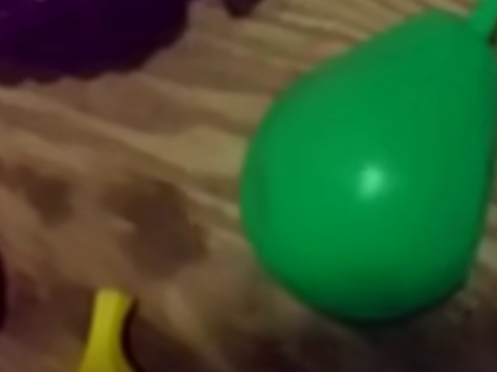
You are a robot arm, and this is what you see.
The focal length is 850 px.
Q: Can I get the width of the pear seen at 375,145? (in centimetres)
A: 6.0
